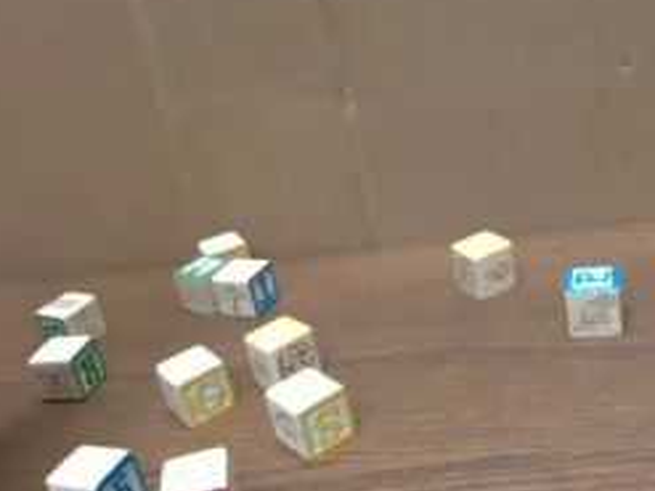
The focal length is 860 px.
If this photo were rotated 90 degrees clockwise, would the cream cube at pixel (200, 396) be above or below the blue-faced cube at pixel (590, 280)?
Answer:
above
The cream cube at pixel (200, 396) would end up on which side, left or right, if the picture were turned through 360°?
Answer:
left
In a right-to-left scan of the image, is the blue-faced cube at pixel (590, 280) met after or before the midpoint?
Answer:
before
